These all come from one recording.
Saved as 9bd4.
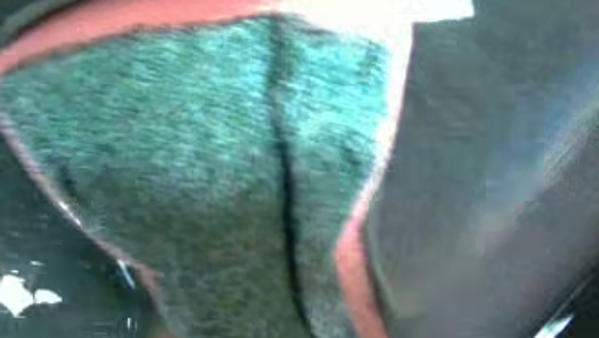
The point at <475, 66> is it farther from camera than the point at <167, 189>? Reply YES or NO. YES
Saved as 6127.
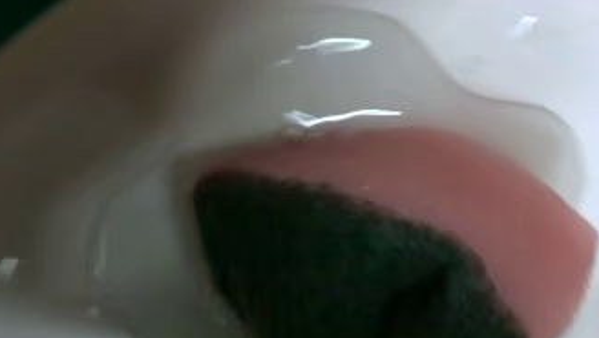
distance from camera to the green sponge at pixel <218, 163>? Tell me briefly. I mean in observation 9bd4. Maybe 0.077 meters.
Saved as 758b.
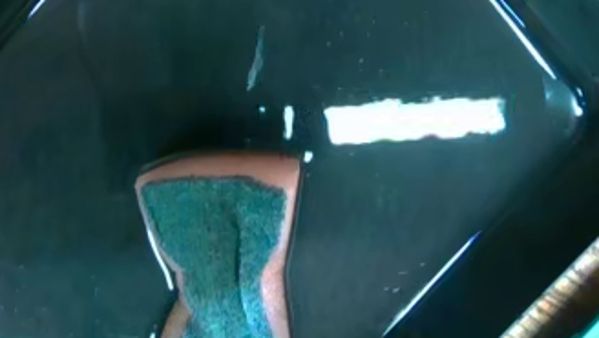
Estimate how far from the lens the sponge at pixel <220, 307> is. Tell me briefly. About 0.180 meters.
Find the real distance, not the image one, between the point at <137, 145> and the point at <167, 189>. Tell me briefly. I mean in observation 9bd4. Best guess: 0.007 meters.
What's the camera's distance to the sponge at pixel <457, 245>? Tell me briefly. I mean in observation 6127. Looks like 0.092 meters.
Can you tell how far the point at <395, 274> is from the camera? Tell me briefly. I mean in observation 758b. It's roughly 0.224 meters from the lens.
